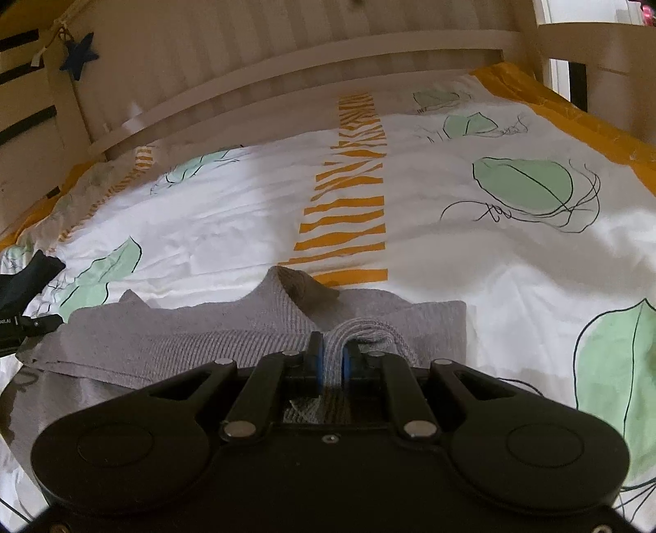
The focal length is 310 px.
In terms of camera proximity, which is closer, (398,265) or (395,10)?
(398,265)

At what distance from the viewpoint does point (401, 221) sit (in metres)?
0.29

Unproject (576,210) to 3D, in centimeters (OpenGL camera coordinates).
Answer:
(25.1, 6.0, -23.4)

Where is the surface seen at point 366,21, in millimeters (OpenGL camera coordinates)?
(112, 798, -743)

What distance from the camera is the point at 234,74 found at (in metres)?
0.88

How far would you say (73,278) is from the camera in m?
0.45

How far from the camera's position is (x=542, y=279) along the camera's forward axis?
185 mm

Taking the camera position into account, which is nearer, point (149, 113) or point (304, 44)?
point (304, 44)

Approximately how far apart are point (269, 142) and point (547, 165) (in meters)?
0.59

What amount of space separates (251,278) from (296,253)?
2.07 inches

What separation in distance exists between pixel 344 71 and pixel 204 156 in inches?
20.93

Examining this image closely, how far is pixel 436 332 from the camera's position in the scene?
15.7cm

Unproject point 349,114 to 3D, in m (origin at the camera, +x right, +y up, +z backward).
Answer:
(0.047, 0.399, -0.716)

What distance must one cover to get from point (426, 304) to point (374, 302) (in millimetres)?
34

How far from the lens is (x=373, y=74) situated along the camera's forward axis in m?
0.85

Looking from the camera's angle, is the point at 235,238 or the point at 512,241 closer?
the point at 512,241

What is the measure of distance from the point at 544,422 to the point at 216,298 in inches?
11.14

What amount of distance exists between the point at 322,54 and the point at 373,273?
90.0 centimetres

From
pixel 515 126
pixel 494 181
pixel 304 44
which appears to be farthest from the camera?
pixel 304 44

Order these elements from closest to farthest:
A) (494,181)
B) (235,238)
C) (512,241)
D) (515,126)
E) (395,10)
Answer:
(512,241)
(494,181)
(235,238)
(515,126)
(395,10)

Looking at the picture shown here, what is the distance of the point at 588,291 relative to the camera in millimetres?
166

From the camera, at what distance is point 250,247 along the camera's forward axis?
1.127 feet

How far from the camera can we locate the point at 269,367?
0.289 ft
